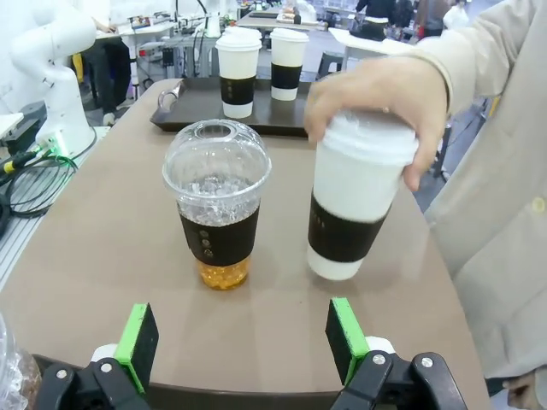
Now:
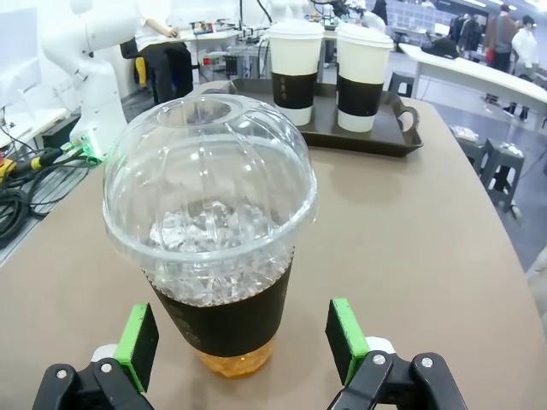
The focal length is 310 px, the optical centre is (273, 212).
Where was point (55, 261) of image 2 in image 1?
[71, 240]
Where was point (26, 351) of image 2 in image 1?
[67, 308]
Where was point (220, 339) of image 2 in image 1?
[224, 251]
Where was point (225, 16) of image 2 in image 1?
[161, 9]
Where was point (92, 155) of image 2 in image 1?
[60, 155]
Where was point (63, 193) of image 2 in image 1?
[39, 191]
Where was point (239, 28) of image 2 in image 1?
[175, 20]
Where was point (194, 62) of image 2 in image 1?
[132, 56]
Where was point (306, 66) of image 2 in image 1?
[248, 71]
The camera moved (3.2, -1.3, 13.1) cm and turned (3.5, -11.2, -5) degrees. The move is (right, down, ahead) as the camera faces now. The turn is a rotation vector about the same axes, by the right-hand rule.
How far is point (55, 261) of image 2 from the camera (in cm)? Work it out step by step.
In image 1: (71, 240)
Lens distortion: too large to triangulate
Estimated depth: about 27.4 cm
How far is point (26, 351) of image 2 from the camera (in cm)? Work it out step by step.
In image 1: (67, 308)
Lens distortion: too large to triangulate
Estimated depth: about 18.9 cm
